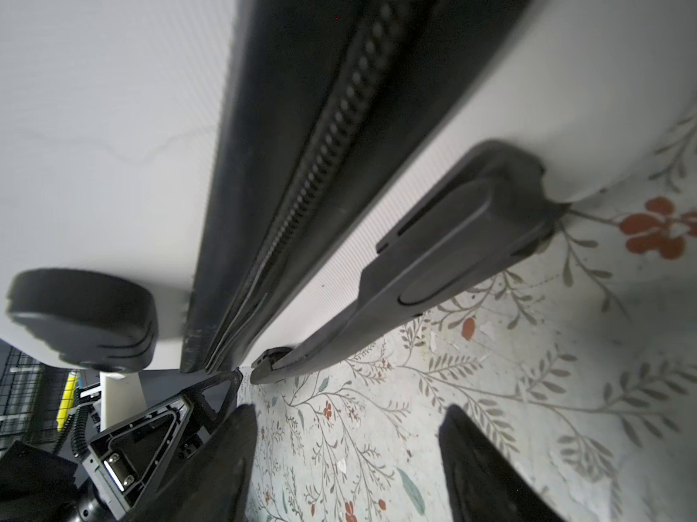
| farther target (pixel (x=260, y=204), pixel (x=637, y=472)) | pixel (x=637, y=472) |
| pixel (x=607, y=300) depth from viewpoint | 10 cm |
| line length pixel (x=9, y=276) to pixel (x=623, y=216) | 18 cm |
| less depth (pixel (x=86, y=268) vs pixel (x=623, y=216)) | pixel (x=86, y=268) |
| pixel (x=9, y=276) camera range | 7 cm |
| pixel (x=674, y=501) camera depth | 8 cm |
